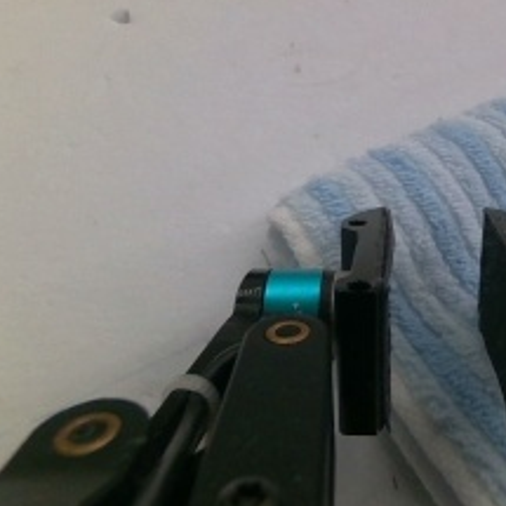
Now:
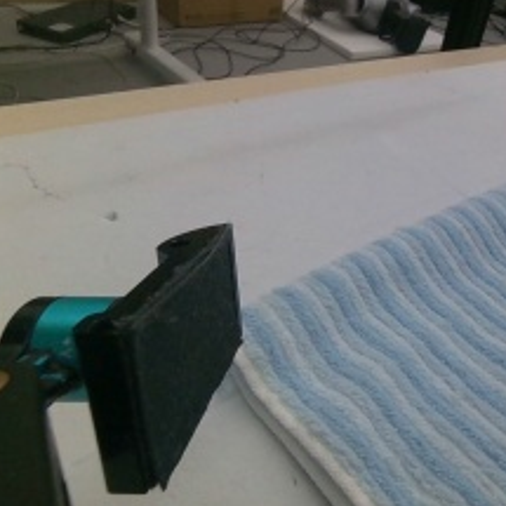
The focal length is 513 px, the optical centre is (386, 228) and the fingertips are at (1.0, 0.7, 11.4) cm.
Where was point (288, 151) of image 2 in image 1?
out of view
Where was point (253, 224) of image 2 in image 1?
[330, 47]
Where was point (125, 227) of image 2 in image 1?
[142, 34]
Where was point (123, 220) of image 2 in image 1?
[139, 23]
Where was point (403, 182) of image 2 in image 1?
out of view
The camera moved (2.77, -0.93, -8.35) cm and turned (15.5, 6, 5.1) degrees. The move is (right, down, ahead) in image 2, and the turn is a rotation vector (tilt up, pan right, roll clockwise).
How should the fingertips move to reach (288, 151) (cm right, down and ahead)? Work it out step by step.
Same point in image 1: out of view, so can't triangulate
Depth by eye: about 32.8 cm
Right of the camera = (x - centre x) * depth / focal length = (288 - 386) * 32.8 / 513 = -6.3 cm
Down from the camera = (y - centre y) * depth / focal length = (151 - 228) * 32.8 / 513 = -4.9 cm
From the fingertips = (right, down, depth) - fingertips = (-6.3, -4.9, 32.8) - (1.0, 0.7, 11.4) = (-7.3, -5.6, 21.4) cm
Between the fingers? no
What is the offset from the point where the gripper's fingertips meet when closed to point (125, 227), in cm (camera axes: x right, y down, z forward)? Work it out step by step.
Same point in image 1: (142, 34)
Lens distortion: small
With the camera's turn undone = (142, 34) rotated by (-15.5, -6, -5.1) degrees = (79, 199)
Disparity in x = 79 - 125 = -46 px
Pixels from centre = 79 - 386 = -307 px
Depth = (focal length * move right - pixels from centre * move ahead) / disparity = (513 * 2.77 - (-307) * (-8.35)) / (-46) = (1421.01 - 2563.45) / (-46) = -1142.44 / (-46) = 24.8 cm
Right of the camera = (x - centre x) * depth / focal length = (125 - 386) * 24.8 / 513 = -12.6 cm
Down from the camera = (y - centre y) * depth / focal length = (227 - 228) * 24.8 / 513 = 0.0 cm
From the fingertips = (right, down, depth) - fingertips = (-12.6, 0.0, 24.8) - (1.0, 0.7, 11.4) = (-13.6, -0.7, 13.4) cm
Between the fingers? no
